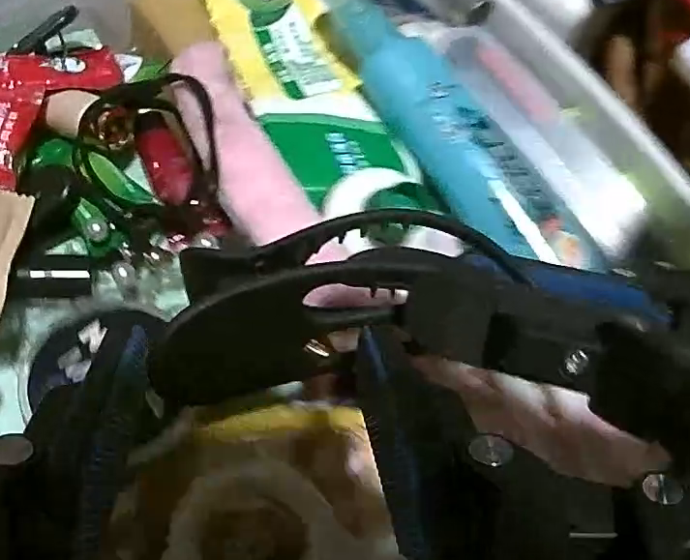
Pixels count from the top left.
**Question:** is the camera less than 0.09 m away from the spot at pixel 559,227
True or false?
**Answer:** False.

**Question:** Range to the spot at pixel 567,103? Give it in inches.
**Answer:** About 10.0 in.

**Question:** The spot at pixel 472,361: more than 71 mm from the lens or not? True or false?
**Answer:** True.

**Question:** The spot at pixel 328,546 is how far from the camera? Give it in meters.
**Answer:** It's roughly 0.152 m from the lens.

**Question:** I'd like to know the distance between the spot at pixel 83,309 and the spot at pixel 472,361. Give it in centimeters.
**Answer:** 11.8 cm

